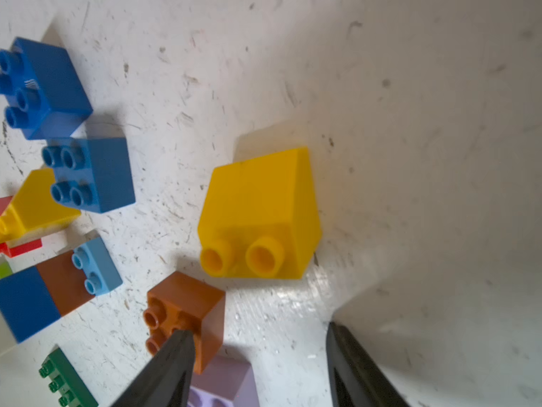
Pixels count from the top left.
If the small yellow sloped plastic brick seen at (259, 222) and the blue square brick seen at (36, 80) traded places in a tray, with the small yellow sloped plastic brick seen at (259, 222) moving to where the blue square brick seen at (36, 80) is, which way in the image would the small yellow sloped plastic brick seen at (259, 222) move, left or right?
(A) left
(B) right
A
If a loop walks image rows from top to bottom, which of the small yellow sloped plastic brick seen at (259, 222) or the blue square brick seen at (36, 80) does it hit last?
(A) the small yellow sloped plastic brick
(B) the blue square brick
A
If the gripper slid straight sideways into the blue square brick seen at (36, 80), which side of the blue square brick seen at (36, 80), as the camera sees it, would take the hit, right or left?
(A) right
(B) left
A
If a horizontal line sweeps up the photo from its bottom edge, which would it touch first, the blue square brick seen at (36, 80) or the small yellow sloped plastic brick seen at (259, 222)?
(A) the small yellow sloped plastic brick
(B) the blue square brick
A
Would the blue square brick seen at (36, 80) need a longer hook than the small yellow sloped plastic brick seen at (259, 222) to pull it in to the camera?
(A) no
(B) yes
B
